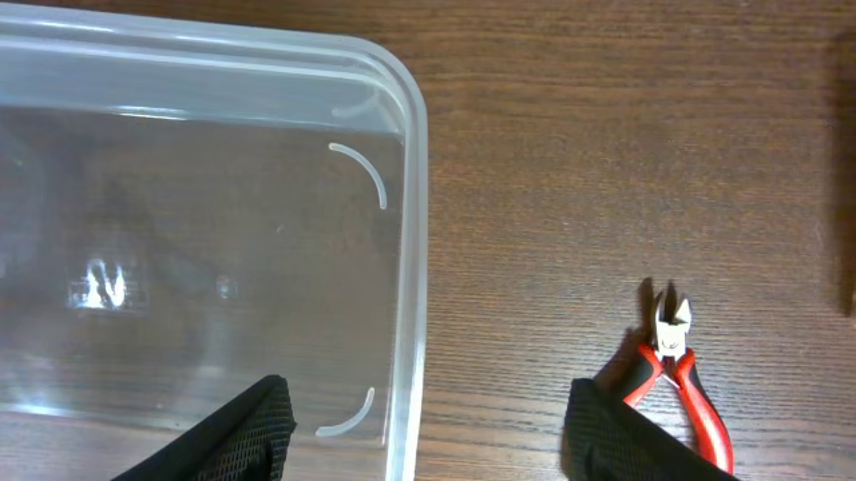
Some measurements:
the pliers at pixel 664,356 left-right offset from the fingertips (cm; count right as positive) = 11.1
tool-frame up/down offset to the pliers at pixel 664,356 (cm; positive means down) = 6.2
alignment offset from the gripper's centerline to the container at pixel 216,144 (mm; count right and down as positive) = -101, -26
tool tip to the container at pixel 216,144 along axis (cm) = 13.4
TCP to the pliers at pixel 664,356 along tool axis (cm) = 8.9
